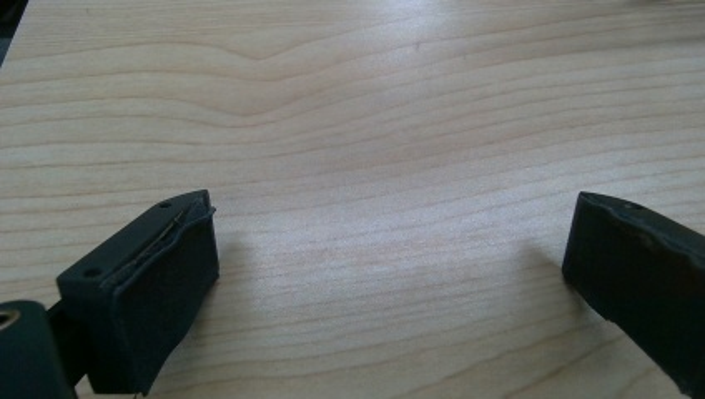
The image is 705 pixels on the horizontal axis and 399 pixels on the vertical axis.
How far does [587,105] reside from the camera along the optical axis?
12.2 centimetres

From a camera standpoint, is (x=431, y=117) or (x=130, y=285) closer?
(x=130, y=285)

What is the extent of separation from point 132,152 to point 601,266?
132 millimetres

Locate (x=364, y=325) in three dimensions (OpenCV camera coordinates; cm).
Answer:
(0.3, 3.2, 9.3)

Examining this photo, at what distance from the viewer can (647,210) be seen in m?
0.073

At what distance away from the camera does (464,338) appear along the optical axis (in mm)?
92

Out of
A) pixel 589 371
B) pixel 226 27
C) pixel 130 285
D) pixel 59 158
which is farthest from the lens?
pixel 226 27

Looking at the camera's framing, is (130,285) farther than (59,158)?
No

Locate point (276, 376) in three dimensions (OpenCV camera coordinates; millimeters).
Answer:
(-19, 43, 88)

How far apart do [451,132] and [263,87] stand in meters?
0.066

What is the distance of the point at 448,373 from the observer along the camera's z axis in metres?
0.088

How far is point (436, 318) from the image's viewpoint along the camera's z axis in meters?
0.094

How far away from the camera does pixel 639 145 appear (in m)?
0.115

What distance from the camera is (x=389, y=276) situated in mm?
98

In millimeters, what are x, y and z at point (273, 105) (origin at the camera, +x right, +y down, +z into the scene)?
(-27, -32, 121)

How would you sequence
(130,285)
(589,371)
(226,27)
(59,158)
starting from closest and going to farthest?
(130,285) → (589,371) → (59,158) → (226,27)

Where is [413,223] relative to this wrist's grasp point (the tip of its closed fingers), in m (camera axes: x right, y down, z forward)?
(0.008, 0.005, -0.007)

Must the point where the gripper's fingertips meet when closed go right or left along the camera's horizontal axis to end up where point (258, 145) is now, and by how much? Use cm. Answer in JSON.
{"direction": "left", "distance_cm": 4.0}

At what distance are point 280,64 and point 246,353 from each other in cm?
9.5

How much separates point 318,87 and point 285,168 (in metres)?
0.033

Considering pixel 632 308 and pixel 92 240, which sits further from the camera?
pixel 92 240

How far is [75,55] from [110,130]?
1.53 inches

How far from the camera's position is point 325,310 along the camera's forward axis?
9.4 cm

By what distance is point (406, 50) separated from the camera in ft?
0.431

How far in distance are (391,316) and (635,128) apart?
0.102 m

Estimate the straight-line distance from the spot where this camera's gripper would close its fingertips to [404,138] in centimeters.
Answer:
2.3

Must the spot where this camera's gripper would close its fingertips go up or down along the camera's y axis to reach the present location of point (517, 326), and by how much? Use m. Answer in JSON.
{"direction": "down", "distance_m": 0.031}
